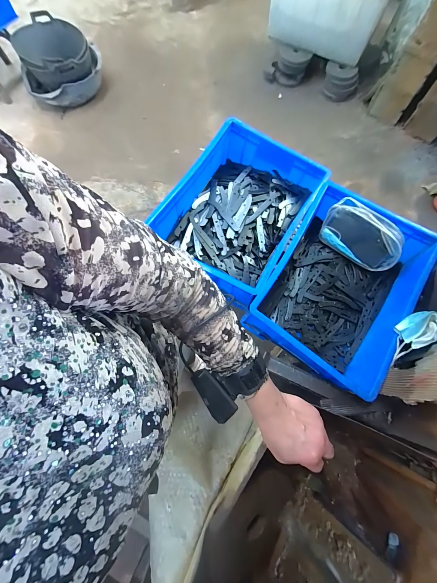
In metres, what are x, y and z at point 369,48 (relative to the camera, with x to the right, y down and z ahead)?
(1.057, -1.664, 1.786)

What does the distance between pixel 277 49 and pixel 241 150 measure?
1.805 meters

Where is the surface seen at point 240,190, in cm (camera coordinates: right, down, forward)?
(6.2, -26.5, 67.4)

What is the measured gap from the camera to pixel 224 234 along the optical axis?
2.134ft

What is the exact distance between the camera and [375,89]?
1732 millimetres

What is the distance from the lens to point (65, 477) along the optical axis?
144 mm

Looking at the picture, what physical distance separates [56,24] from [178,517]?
260.0 cm

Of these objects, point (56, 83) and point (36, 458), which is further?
point (56, 83)

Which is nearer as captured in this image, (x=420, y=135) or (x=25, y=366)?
(x=25, y=366)

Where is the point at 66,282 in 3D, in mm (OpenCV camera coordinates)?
(-88, -4, 144)

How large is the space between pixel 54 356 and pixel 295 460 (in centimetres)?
32.1

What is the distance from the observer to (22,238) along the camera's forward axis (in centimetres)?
12.7

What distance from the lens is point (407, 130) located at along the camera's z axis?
5.493 feet

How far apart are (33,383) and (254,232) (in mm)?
607

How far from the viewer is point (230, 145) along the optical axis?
721mm

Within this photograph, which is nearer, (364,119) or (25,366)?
(25,366)

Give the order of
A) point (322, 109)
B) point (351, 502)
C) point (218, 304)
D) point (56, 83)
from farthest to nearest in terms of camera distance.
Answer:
point (322, 109), point (56, 83), point (351, 502), point (218, 304)

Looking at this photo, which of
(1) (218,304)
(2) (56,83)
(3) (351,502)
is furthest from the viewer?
(2) (56,83)

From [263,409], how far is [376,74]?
8.339ft

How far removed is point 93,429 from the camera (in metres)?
0.153

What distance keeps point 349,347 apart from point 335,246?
26.8 centimetres

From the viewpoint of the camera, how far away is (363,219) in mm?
592

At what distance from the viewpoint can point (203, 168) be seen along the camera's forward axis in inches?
25.23
